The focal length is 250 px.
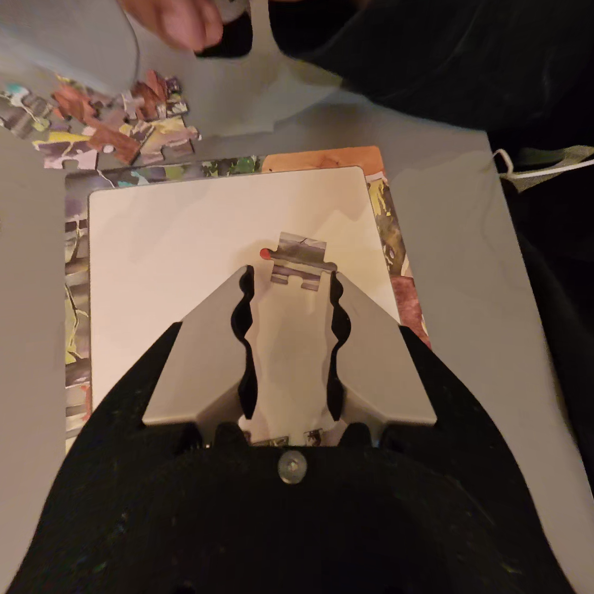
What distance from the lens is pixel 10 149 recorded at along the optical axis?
164mm

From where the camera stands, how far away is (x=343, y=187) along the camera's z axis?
178mm

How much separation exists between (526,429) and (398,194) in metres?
0.174

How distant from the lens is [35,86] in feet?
0.570

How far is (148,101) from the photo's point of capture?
0.178 metres

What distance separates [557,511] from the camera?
147 millimetres

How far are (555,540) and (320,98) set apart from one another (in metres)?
0.324

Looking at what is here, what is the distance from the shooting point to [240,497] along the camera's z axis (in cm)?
4.6

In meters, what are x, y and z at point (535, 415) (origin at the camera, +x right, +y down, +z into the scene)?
(0.151, 0.075, 0.157)

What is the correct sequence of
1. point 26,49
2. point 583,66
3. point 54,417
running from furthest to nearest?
1. point 583,66
2. point 54,417
3. point 26,49

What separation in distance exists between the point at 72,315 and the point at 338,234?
6.74 inches

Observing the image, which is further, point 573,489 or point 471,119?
point 471,119

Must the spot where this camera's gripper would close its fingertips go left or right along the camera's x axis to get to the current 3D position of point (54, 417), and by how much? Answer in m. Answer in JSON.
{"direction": "left", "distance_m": 0.133}

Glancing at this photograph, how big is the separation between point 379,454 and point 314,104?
0.743ft

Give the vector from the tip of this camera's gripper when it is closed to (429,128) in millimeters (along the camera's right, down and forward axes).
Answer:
(103, -116, 41)

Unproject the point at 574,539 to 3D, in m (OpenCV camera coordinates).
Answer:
(0.161, 0.141, 0.145)

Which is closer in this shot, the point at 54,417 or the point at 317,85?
the point at 54,417

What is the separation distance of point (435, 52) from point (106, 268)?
23.0 cm

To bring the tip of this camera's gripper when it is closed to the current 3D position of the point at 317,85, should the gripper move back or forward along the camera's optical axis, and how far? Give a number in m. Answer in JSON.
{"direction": "forward", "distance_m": 0.041}

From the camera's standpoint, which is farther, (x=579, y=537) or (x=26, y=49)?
(x=579, y=537)

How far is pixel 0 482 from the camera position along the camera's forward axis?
0.422 feet

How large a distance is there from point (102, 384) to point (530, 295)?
0.279 metres

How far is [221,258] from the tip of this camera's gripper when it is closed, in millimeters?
51

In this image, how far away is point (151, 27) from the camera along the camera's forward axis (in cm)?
9.2

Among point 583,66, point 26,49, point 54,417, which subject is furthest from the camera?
point 583,66

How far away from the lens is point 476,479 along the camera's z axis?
0.052 meters

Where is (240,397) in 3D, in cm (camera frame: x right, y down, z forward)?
(-1.6, 2.8, 7.0)
